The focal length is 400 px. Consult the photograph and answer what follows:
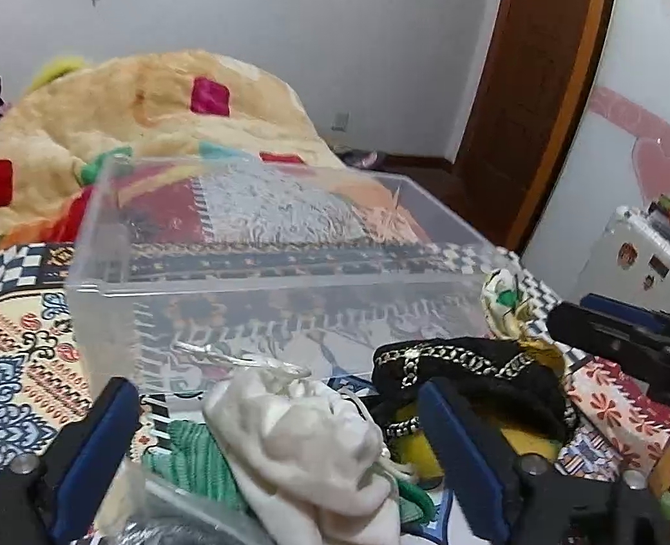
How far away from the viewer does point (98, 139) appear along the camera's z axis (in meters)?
0.581

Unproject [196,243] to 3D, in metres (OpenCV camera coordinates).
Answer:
(-0.111, -0.024, 0.306)

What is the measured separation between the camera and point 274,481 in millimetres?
104

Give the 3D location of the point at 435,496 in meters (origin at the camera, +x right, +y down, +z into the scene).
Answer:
(0.054, 0.110, 0.171)

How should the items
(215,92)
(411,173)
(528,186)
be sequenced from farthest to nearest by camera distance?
(411,173) → (528,186) → (215,92)

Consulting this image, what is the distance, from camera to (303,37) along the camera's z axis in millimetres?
1510

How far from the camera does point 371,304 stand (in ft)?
0.630

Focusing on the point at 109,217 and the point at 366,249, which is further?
the point at 366,249

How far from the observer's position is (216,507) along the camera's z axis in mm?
107

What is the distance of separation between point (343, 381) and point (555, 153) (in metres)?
1.283

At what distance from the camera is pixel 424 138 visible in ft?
7.364

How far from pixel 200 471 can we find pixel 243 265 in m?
0.185

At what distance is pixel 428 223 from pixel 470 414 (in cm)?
24.3

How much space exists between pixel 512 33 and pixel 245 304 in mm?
2329

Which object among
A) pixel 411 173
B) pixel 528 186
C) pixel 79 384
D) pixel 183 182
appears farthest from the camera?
pixel 411 173

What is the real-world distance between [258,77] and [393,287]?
0.802m

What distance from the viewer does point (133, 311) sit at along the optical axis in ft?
0.460

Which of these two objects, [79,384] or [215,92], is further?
[215,92]

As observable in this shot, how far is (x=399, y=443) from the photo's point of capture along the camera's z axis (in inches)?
6.59

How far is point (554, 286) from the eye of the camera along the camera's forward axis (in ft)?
4.179

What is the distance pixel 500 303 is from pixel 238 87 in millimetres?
758

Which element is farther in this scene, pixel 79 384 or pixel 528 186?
pixel 528 186

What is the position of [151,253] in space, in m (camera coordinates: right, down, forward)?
(-0.139, -0.015, 0.280)
